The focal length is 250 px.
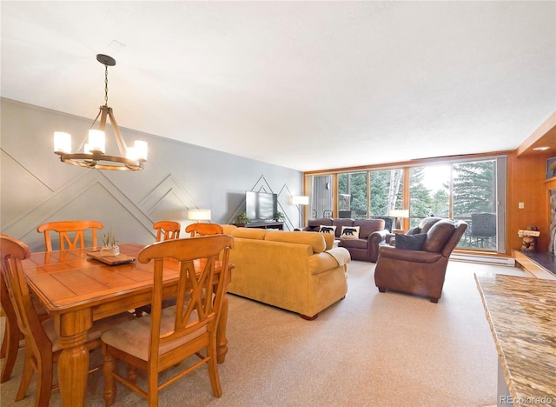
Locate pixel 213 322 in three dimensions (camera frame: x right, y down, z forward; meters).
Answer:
(-0.40, 0.73, 1.53)

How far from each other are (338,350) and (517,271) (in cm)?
471

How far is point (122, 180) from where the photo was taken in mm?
3906

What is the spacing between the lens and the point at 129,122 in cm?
365

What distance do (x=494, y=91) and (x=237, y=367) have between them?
11.9 feet

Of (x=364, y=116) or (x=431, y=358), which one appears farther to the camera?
(x=364, y=116)

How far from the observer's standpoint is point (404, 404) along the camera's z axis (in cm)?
149

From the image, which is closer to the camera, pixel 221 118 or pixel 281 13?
pixel 281 13

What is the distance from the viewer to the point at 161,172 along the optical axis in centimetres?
442

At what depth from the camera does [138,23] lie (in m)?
1.74

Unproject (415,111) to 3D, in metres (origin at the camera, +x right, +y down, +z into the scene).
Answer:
(1.78, -1.19, 3.23)

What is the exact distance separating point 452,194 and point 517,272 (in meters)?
2.13

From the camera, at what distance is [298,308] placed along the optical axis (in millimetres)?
2646

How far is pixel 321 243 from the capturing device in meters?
2.65

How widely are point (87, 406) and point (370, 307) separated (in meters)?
2.65

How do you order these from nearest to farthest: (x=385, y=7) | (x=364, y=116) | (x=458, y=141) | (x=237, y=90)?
(x=385, y=7)
(x=237, y=90)
(x=364, y=116)
(x=458, y=141)

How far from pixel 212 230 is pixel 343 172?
626cm

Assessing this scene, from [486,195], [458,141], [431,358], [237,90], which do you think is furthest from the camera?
[486,195]

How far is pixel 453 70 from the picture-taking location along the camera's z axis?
2258 millimetres

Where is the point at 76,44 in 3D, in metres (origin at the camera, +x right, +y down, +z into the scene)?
(-1.59, -1.25, 1.97)

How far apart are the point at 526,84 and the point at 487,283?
8.87 feet

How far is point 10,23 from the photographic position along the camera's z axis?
175 cm
